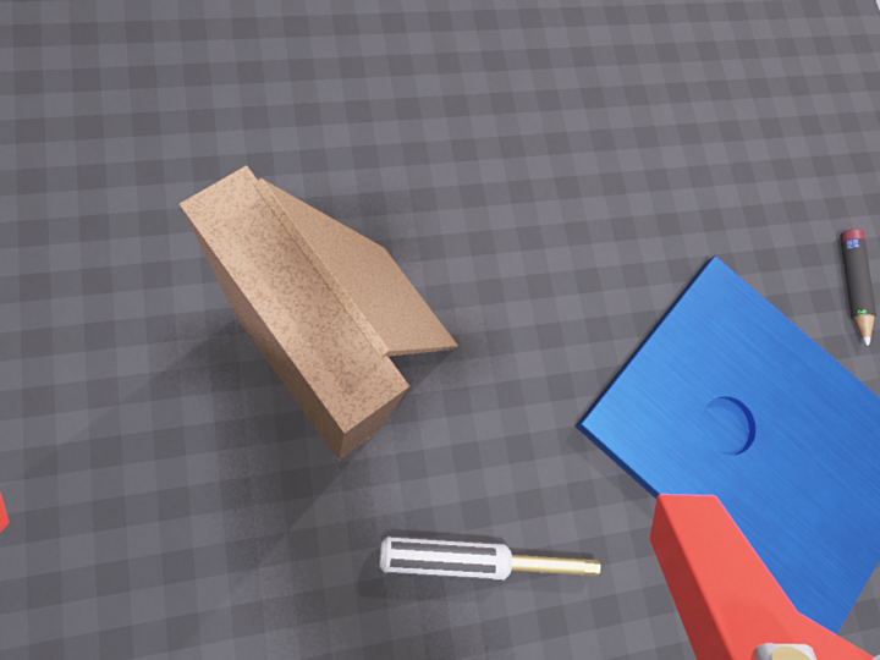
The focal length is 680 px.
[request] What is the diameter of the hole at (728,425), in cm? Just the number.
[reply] 3.9
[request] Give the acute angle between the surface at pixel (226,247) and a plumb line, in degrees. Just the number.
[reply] 90
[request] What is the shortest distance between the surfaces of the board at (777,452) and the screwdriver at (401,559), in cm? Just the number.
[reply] 5.8
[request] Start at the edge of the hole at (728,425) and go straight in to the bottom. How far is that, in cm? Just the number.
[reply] 0.8
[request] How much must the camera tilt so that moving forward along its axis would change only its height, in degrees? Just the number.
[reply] 17
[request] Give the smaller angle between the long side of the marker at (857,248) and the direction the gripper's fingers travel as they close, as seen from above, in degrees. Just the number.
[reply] 90
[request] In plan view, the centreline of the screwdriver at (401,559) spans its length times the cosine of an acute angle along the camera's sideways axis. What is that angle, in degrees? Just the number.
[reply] 4
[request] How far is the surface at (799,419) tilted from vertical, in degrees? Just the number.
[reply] 90
